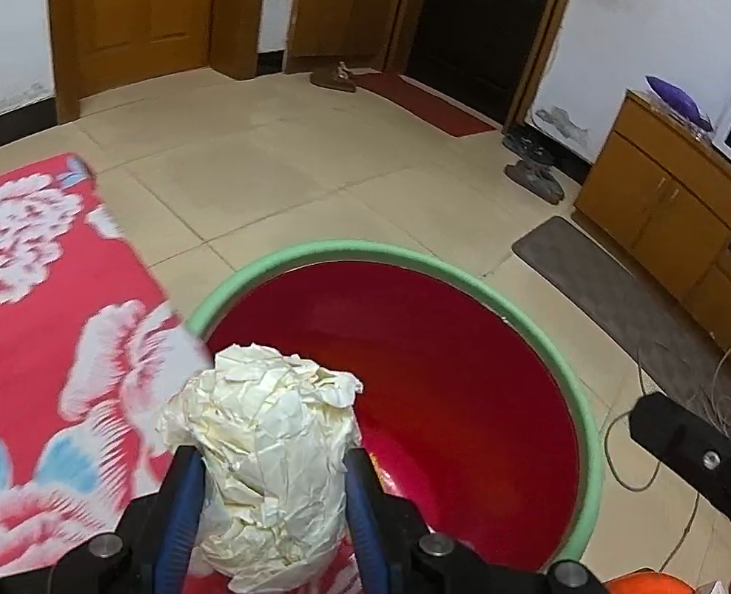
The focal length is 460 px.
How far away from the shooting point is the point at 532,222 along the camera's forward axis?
160.1 centimetres

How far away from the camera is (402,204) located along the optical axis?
4.667 feet

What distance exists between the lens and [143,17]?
1579 mm

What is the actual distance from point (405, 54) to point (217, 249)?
2.117m

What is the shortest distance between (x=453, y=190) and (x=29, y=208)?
1491 mm

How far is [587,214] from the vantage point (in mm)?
1638

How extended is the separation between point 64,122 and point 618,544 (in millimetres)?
2176

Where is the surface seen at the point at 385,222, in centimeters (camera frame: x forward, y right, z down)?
(132.7, 6.3, -21.8)

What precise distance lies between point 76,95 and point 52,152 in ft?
1.044

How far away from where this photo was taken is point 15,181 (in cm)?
25.4

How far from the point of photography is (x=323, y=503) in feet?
0.335

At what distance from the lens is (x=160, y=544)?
6.6cm

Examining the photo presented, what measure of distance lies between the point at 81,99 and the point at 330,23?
130.8cm

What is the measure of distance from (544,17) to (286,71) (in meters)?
1.356

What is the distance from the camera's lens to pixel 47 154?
4.027 feet

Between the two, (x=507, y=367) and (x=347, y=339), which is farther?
(x=347, y=339)

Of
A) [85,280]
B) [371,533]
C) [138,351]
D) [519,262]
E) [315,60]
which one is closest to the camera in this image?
[371,533]

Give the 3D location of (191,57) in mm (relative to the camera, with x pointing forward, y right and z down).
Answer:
(1924, -798, -1221)

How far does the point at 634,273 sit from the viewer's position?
5.172 ft

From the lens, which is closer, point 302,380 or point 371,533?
point 371,533

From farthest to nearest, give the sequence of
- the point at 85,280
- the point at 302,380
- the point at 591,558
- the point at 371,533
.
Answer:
the point at 591,558 > the point at 85,280 > the point at 302,380 > the point at 371,533

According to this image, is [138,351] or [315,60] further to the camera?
[315,60]

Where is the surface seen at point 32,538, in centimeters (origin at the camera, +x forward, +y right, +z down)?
(11.4, -11.7, 8.6)
